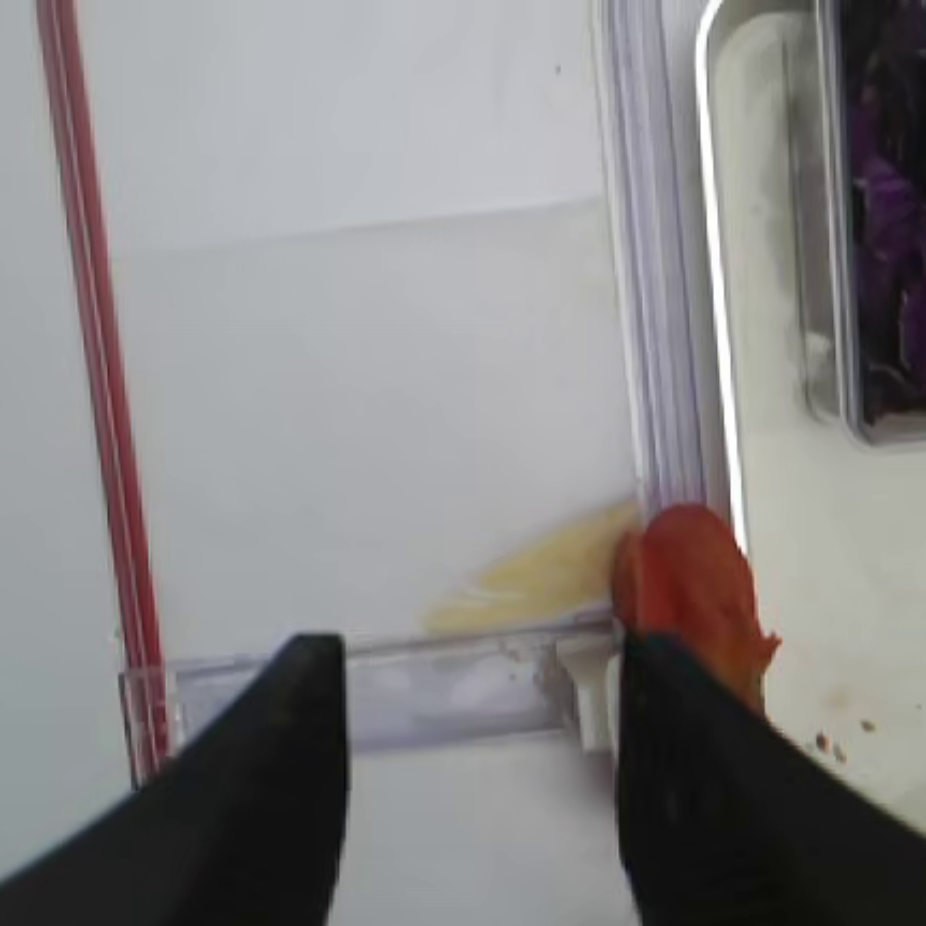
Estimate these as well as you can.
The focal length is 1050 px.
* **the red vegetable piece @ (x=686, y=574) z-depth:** 291 millimeters
